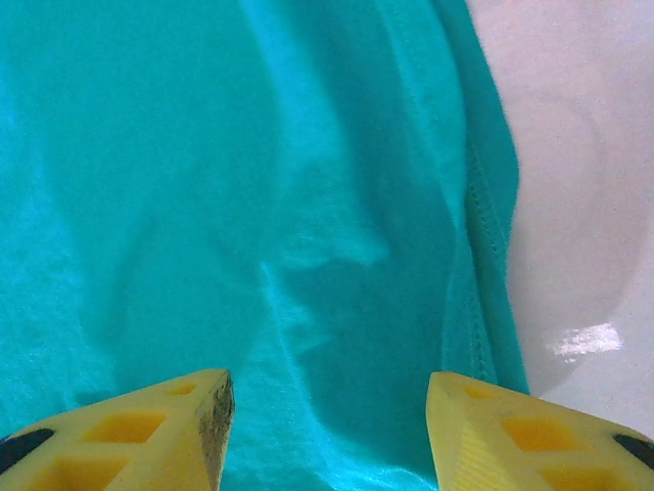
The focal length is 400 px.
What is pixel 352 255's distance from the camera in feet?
0.443

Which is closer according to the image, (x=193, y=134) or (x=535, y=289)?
(x=535, y=289)

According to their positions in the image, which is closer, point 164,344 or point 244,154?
point 244,154

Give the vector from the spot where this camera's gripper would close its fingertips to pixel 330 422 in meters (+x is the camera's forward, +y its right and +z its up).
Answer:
(0.039, 0.000, -0.025)

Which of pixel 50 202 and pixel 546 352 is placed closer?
pixel 546 352

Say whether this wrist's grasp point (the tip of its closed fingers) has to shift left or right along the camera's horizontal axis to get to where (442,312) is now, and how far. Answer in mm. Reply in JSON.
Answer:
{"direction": "right", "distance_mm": 36}

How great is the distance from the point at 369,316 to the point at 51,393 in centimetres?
17.2

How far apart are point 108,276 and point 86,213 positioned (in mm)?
30

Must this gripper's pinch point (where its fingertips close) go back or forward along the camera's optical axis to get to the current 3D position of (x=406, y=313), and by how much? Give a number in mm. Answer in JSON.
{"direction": "forward", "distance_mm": 39}

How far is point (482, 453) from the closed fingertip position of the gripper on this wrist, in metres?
0.039

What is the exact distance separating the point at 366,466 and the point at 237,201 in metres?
0.102

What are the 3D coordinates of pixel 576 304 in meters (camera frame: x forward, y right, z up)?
(0.124, 0.078, -0.018)

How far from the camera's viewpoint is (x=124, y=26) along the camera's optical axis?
5.80 inches

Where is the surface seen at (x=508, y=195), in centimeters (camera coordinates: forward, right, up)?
(12.0, 5.5, 1.5)

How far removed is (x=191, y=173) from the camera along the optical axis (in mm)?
157

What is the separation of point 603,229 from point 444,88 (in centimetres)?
6.3

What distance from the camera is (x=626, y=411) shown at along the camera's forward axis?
0.126 meters

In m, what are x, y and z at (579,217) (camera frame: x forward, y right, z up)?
(0.119, 0.076, 0.008)

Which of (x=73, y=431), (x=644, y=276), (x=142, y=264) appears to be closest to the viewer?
(x=73, y=431)

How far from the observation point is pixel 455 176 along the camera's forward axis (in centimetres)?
12.0

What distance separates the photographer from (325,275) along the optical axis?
0.456 ft

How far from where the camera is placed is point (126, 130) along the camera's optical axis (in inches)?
6.33

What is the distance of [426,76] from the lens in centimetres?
11.8

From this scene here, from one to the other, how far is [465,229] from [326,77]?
6.4 cm

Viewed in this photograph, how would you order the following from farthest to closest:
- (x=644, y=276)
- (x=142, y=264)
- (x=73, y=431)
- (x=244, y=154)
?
(x=142, y=264)
(x=244, y=154)
(x=644, y=276)
(x=73, y=431)

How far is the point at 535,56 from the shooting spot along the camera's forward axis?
0.373 feet

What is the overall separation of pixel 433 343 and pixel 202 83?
12.2 centimetres
